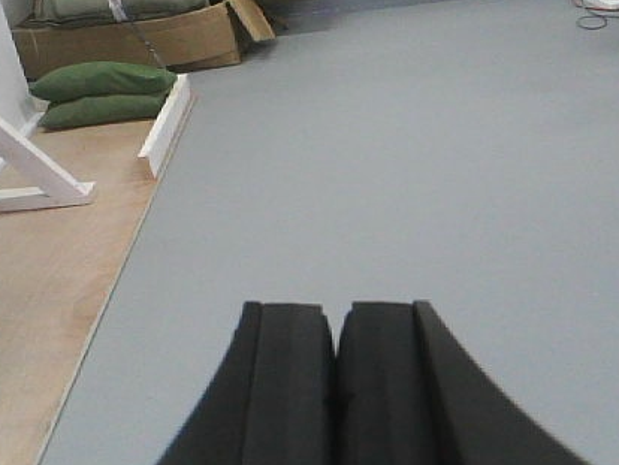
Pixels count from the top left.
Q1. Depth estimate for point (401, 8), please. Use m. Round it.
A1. 3.3m

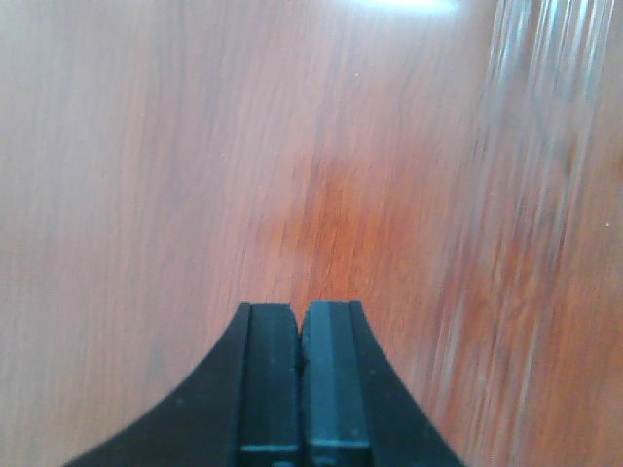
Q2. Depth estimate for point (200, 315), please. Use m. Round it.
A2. 0.3m

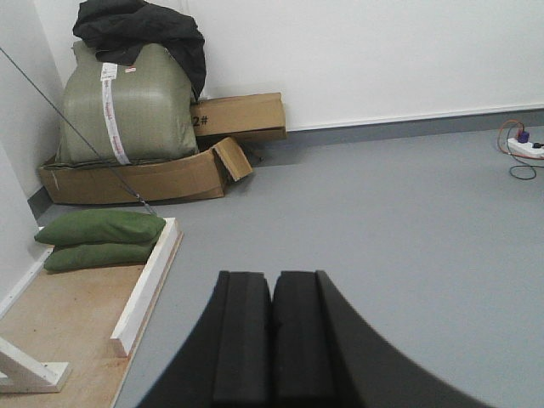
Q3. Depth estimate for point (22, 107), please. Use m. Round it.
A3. 2.1m

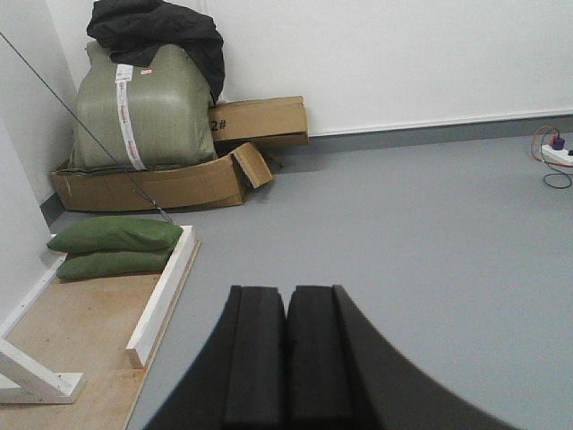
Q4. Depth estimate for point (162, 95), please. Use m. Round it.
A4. 1.9m

